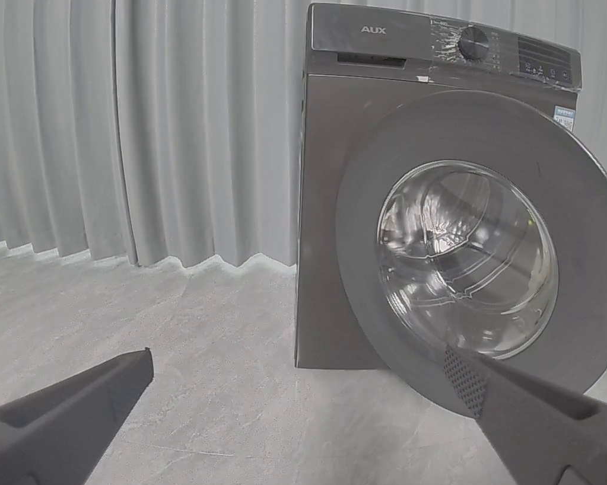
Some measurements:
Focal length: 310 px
(1) Between the surface at column 250, row 209 and the surface at column 371, row 70, what's the distance? Answer in a sentence.
Solution: The real-world distance between the surface at column 250, row 209 and the surface at column 371, row 70 is approximately 78.2 cm.
(2) How much farther from the camera is the surface at column 236, row 42 than the surface at column 129, row 462? Answer in a sentence.
Solution: The distance from the camera to the surface at column 236, row 42 exceeds that to the surface at column 129, row 462 by 33.0 cm.
(3) Say which is more distant from the camera: the surface at column 200, row 121 or the surface at column 250, row 209. Answer in a sentence.
Solution: In terms of distance to the camera, between the surface at column 200, row 121 and the surface at column 250, row 209 the larger belongs to the surface at column 250, row 209.
(4) how far away is the surface at column 371, row 70 from the camera in this shot
Answer in a sentence.
Solution: From the lens, the surface at column 371, row 70 is about 46.9 cm away.
